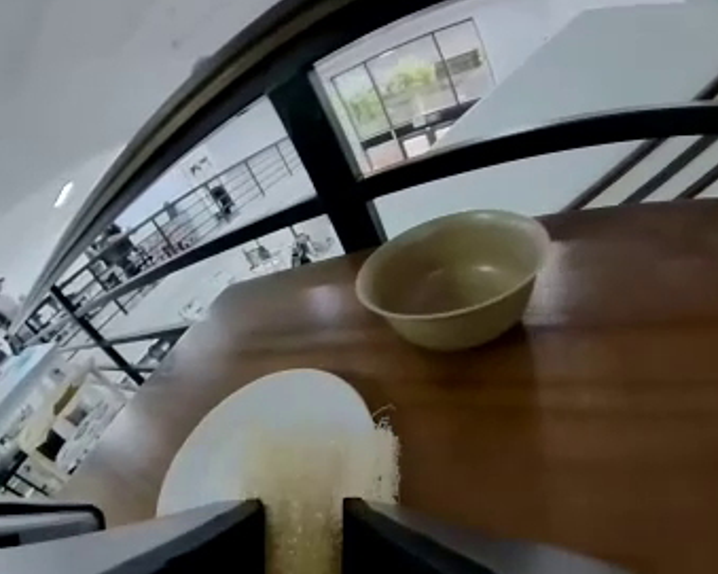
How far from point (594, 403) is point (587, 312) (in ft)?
0.218

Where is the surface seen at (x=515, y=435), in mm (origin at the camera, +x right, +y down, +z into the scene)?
(78, 68, 139)

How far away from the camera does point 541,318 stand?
0.635 feet

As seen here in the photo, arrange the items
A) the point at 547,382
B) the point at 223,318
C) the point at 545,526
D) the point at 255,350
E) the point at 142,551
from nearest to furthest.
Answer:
the point at 142,551
the point at 545,526
the point at 547,382
the point at 255,350
the point at 223,318

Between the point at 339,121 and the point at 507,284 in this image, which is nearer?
the point at 507,284

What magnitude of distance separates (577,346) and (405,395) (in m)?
0.103

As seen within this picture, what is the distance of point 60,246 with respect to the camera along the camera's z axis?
0.740 metres

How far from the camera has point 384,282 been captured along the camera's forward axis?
228 mm

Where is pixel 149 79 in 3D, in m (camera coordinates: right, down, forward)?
(-2.571, -2.854, 3.370)

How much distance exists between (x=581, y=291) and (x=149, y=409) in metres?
0.400

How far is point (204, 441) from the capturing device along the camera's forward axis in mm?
193

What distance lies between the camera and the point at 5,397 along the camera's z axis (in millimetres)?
814

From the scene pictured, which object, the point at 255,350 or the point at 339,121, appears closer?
the point at 255,350

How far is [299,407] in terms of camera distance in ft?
0.600

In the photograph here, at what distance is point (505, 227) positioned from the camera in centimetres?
21.6

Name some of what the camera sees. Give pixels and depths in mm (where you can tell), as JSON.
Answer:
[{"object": "plate", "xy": [236, 452]}, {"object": "sponge", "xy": [301, 541], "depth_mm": 88}]

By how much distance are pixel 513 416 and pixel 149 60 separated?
201.87 inches

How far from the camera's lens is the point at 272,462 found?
0.311 ft
